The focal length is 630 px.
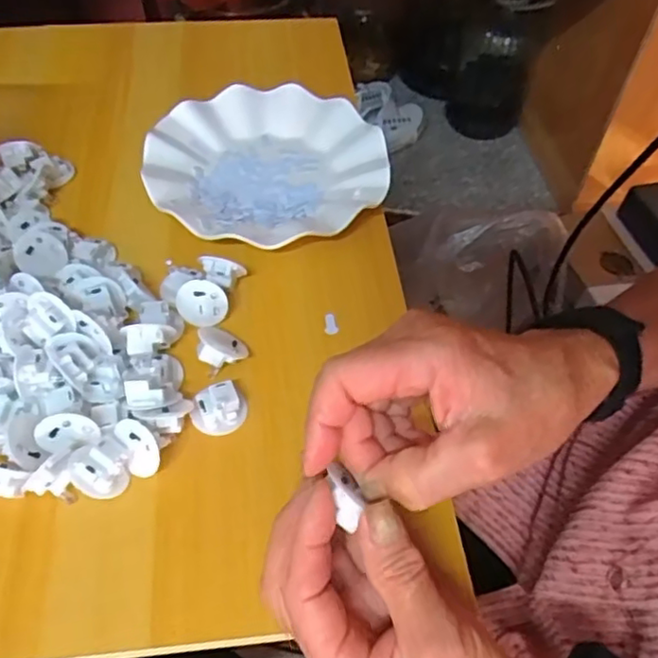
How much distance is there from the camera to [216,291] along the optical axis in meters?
0.401

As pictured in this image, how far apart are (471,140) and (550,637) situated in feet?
3.700

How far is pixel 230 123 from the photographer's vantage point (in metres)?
0.529

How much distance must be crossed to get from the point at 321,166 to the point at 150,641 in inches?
14.10

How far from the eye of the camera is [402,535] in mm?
265

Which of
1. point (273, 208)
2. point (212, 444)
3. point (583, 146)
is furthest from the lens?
point (583, 146)

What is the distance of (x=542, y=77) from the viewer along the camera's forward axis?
1182mm

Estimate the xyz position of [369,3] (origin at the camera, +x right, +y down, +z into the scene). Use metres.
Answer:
(0.080, -0.652, 1.253)

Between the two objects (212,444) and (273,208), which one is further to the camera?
(273,208)

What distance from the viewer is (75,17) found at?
1343mm

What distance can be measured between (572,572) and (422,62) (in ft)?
4.144

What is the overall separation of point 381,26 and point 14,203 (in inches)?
41.90

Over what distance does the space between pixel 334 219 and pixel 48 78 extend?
330mm

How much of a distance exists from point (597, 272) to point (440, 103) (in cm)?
70.8

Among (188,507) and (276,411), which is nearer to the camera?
(188,507)

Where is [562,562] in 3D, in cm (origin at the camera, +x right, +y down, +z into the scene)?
(13.6, 13.6, 36.5)

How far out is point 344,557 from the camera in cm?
29.5

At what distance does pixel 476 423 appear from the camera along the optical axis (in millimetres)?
252

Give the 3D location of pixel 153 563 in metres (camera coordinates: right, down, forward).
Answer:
(-0.089, 0.119, 0.318)

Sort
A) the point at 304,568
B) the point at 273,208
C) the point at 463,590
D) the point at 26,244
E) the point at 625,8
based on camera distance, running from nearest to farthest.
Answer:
the point at 304,568 < the point at 463,590 < the point at 26,244 < the point at 273,208 < the point at 625,8

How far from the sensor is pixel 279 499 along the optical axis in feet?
1.157

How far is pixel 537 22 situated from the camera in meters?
1.154
